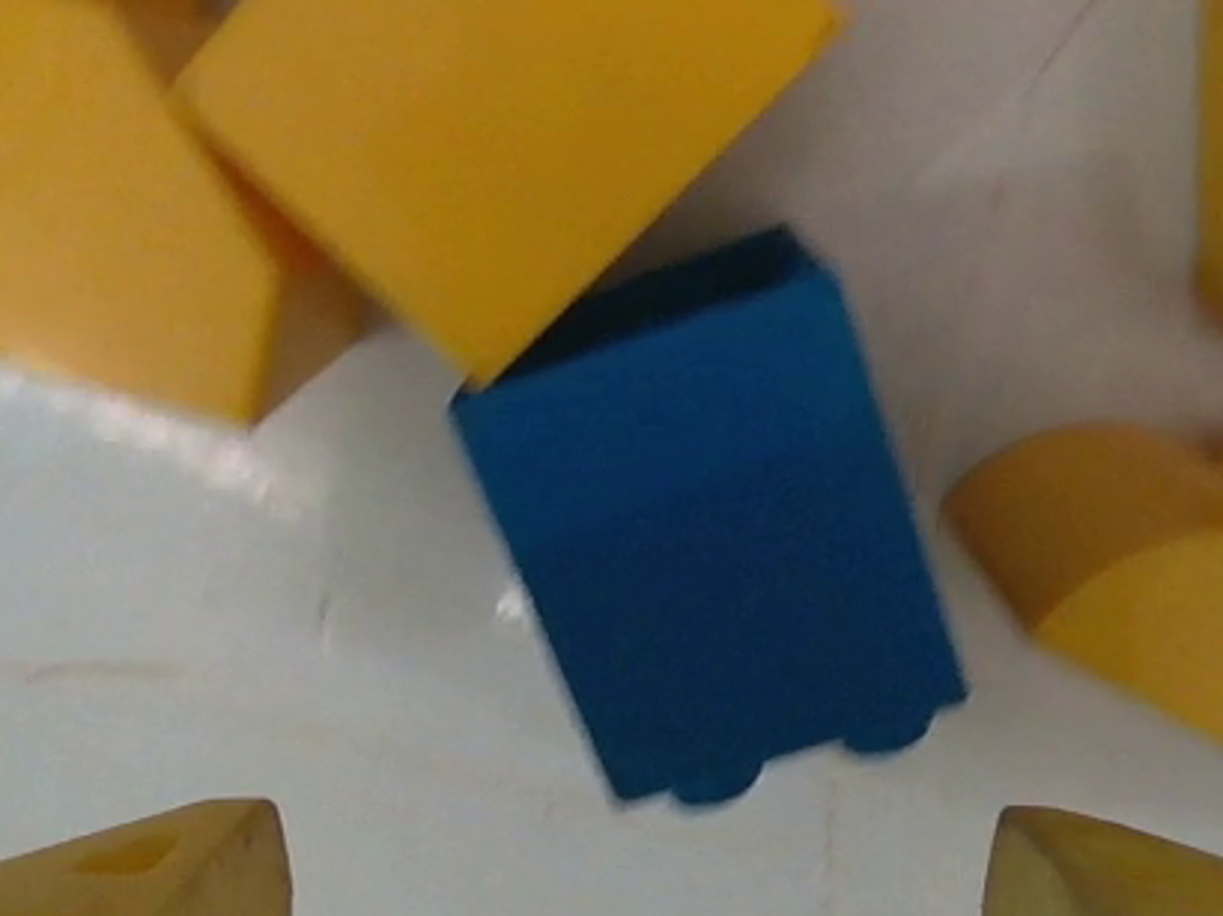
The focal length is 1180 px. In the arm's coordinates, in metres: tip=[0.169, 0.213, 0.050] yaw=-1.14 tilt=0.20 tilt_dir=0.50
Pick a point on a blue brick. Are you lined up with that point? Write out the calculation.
Blue brick: at (705, 517)
Going straight down, the gripper lands at: (641, 816)
Gap right in the picture ≈ 0.005 m
Gap up in the picture ≈ 0.027 m
Picture right, in the arm's axes = (cos(yaw), sin(yaw)) = (cos(-1.14), sin(-1.14)) = (0.418, -0.909)
Picture up, in the arm's axes = (-sin(yaw), cos(yaw)) = (0.909, 0.418)
Move = gap right × picture right + gap up × picture up = 0.005 × (0.418, -0.909) + 0.027 × (0.909, 0.418) = (0.027, 0.007) m
Goal = tip + move = (0.169, 0.213) + (0.027, 0.007) = (0.196, 0.220) m
Length of the move = √(0.027² + 0.007²) = 0.028 m
Lined up (within 0.02 m)? 0.028 ≥ 0.02, so no
